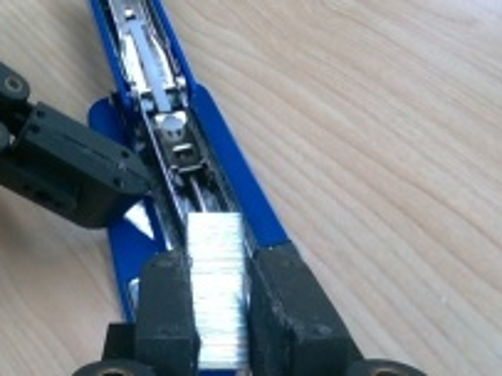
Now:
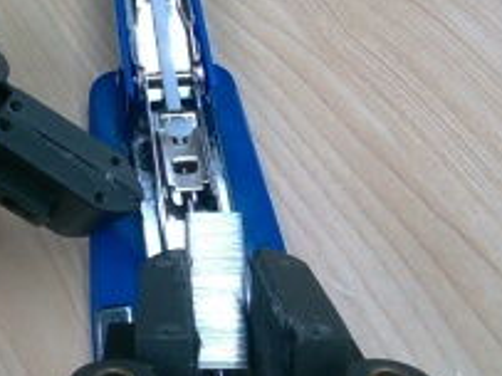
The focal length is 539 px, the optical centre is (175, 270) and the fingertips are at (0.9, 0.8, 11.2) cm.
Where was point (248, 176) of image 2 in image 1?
[236, 167]
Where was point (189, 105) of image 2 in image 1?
[177, 108]
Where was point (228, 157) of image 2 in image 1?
[217, 150]
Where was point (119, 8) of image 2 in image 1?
[106, 42]
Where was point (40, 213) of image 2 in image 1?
[69, 203]
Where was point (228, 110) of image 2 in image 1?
[209, 114]
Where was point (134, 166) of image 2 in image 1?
[140, 161]
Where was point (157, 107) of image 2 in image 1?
[151, 114]
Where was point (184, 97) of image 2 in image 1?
[172, 104]
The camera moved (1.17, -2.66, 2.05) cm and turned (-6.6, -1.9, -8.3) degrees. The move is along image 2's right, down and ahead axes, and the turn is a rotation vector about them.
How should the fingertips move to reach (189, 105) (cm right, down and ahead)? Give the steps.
Same point in image 1: (177, 108)
Lens distortion: small
Without the rotation = (177, 108) rotated by (6.6, 1.9, 8.3) degrees = (224, 41)
Parallax in y = 41 - 105 = -64 px
Pixels from centre = 41 - 270 = -229 px
Depth = (focal length * move down - pixels from centre * move ahead) / parallax = (539 * (-2.66) - (-229) * 2.05) / (-64) = (-1433.74 - (-469.45)) / (-64) = -964.29 / (-64) = 15.1 cm
Right of the camera = (x - centre x) * depth / focal length = (189 - 175) * 15.1 / 539 = 0.4 cm
Down from the camera = (y - centre y) * depth / focal length = (105 - 270) * 15.1 / 539 = -4.6 cm
From the fingertips = (right, down, depth) - fingertips = (0.4, -4.6, 15.1) - (0.9, 0.8, 11.2) = (-0.5, -5.4, 3.9) cm
Is that point where the fingertips would close? no
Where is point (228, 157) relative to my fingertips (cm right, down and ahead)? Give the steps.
Same point in image 1: (217, 150)
Lens distortion: small
Without the rotation = (217, 150) rotated by (6.6, 1.9, 8.3) degrees = (259, 91)
Parallax in y = 91 - 157 = -66 px
Pixels from centre = 91 - 270 = -179 px
Depth = (focal length * move down - pixels from centre * move ahead) / parallax = (539 * (-2.66) - (-179) * 2.05) / (-66) = (-1433.74 - (-366.95)) / (-66) = -1066.79 / (-66) = 16.2 cm
Right of the camera = (x - centre x) * depth / focal length = (228 - 175) * 16.2 / 539 = 1.6 cm
Down from the camera = (y - centre y) * depth / focal length = (157 - 270) * 16.2 / 539 = -3.4 cm
From the fingertips = (right, down, depth) - fingertips = (1.6, -3.4, 16.2) - (0.9, 0.8, 11.2) = (0.7, -4.2, 5.0) cm
Is that point where the fingertips would close? no
